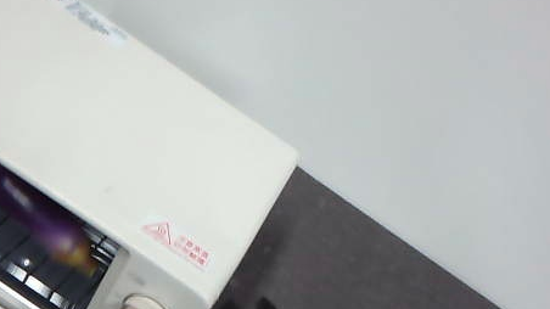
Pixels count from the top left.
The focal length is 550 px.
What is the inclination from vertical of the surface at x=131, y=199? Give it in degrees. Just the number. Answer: 89
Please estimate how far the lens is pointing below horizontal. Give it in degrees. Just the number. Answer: 35
